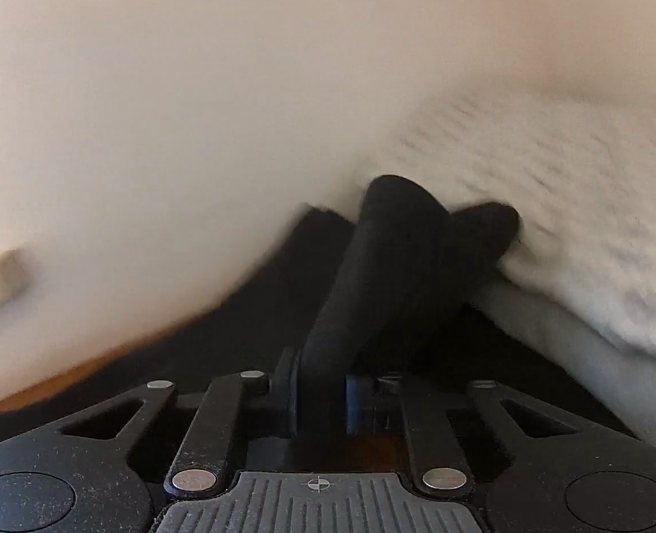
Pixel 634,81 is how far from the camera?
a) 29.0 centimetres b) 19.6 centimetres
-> a)
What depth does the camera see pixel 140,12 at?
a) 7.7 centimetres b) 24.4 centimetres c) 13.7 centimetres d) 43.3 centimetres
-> b)
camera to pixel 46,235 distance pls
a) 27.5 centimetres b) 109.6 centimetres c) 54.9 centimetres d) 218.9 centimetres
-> a)
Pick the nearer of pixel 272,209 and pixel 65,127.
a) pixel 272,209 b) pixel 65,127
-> b)
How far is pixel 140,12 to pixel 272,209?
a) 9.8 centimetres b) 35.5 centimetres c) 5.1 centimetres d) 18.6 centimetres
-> d)
